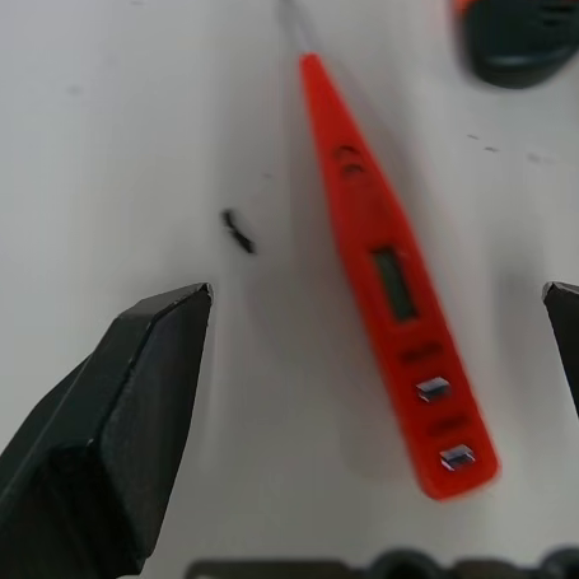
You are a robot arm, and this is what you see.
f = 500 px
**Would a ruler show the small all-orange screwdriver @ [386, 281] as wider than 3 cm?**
no

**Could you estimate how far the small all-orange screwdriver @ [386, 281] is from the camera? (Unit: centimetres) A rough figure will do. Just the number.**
11

